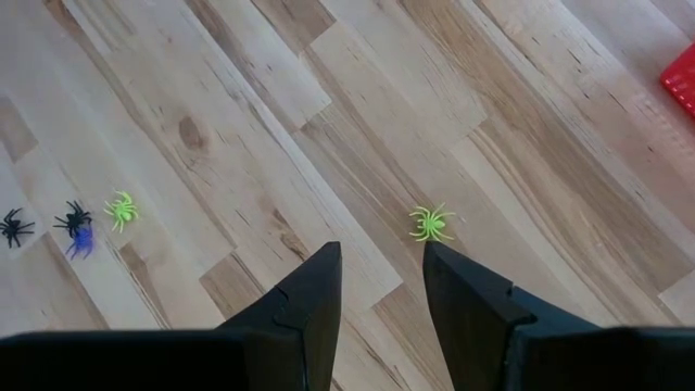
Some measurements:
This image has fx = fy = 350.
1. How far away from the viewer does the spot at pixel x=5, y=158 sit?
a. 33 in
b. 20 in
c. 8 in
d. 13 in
d
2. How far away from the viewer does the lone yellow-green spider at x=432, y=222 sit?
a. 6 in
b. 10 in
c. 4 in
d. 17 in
b
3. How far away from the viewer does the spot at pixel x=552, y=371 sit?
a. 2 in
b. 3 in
a
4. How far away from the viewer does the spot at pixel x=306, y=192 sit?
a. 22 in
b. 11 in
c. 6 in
b
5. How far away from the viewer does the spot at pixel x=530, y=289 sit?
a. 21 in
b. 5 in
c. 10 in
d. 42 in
c
